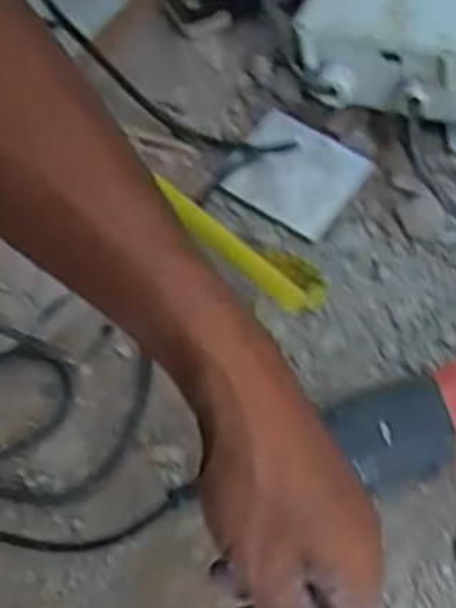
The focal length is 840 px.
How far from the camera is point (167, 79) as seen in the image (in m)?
0.708

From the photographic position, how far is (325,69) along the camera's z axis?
0.629m

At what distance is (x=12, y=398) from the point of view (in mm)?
588

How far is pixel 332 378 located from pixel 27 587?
0.243m

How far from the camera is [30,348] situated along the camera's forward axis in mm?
588

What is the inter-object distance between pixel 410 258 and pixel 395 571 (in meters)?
0.229

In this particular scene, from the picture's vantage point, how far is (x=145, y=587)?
521 mm

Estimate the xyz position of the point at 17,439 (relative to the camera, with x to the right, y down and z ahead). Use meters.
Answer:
(-0.139, 0.092, 0.564)

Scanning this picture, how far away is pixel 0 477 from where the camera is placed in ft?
1.816

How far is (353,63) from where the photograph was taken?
62.2 cm

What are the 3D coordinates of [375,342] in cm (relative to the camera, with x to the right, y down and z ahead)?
(10.5, 2.8, 58.9)

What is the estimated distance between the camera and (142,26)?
73.1 centimetres

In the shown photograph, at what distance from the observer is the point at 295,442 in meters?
0.300

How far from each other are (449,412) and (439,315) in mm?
116

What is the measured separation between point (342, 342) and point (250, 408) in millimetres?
302

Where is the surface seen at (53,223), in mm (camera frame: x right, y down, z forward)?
(-60, -27, 299)
